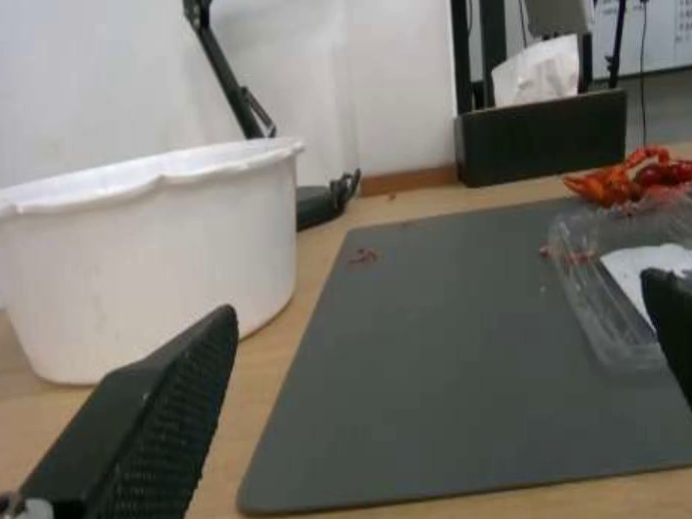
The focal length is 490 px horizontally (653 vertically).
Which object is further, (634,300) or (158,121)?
(158,121)

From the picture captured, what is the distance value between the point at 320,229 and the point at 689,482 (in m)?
0.48

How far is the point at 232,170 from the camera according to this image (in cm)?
29.8

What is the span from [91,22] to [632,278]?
82.5 cm

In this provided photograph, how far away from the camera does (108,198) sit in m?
0.27

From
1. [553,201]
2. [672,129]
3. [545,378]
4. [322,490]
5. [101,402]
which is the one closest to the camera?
[101,402]

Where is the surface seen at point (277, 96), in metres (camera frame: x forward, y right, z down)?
(0.797, -0.106, -0.194)

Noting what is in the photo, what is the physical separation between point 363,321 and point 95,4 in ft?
2.30

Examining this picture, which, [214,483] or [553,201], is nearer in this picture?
[214,483]

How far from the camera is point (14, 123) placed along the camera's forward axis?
85.8 cm

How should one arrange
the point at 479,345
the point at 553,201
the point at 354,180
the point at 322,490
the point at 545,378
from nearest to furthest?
the point at 322,490
the point at 545,378
the point at 479,345
the point at 553,201
the point at 354,180

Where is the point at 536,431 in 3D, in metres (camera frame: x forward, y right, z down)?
(0.195, 0.078, 0.053)

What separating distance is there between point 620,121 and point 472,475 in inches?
23.88

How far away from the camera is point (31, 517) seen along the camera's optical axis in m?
0.07

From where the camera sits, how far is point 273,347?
0.32 meters

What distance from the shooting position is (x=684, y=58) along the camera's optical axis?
7.929 ft

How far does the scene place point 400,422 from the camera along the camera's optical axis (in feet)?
0.72

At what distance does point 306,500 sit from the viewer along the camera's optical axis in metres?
0.19

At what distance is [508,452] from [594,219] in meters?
0.25

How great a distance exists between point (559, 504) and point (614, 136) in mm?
606

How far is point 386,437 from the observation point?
0.21m

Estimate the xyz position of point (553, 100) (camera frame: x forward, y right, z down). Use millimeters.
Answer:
(643, 282, -162)

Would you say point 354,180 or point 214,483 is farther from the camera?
point 354,180
